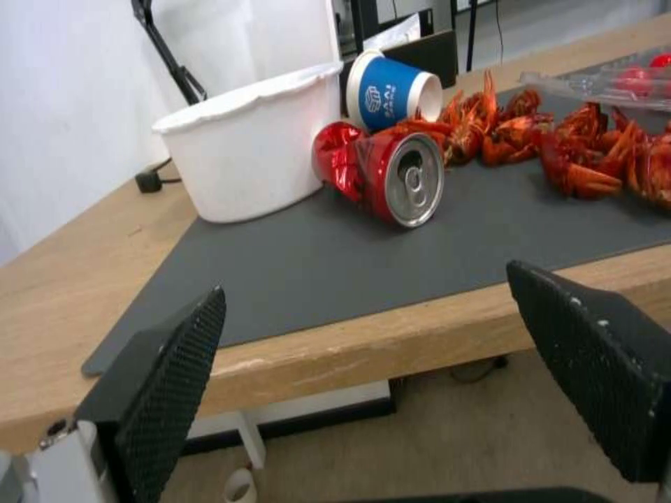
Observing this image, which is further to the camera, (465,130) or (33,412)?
(465,130)

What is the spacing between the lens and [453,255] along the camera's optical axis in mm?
218

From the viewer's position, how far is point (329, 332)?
191 millimetres

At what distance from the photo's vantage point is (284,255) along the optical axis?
28.0cm

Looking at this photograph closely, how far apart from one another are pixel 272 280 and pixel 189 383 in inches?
6.18

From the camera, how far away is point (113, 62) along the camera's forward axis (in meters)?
0.76

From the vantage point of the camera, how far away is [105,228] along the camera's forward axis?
20.13 inches

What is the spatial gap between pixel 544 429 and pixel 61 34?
1452mm

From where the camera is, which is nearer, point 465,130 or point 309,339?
point 309,339

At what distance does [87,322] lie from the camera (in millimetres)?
291

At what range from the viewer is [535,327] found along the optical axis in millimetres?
102

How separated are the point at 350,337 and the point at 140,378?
0.12 metres

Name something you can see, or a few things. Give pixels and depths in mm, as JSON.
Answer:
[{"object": "dented red drink can", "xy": [391, 173], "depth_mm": 244}]

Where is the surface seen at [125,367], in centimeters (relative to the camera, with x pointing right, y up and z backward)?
(-5.1, -2.1, -8.3)

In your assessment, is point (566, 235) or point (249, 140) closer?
point (566, 235)

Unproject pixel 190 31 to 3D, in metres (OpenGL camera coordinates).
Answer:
(-0.313, 0.363, -0.731)

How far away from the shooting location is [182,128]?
31.9 centimetres

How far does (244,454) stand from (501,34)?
2.62 m
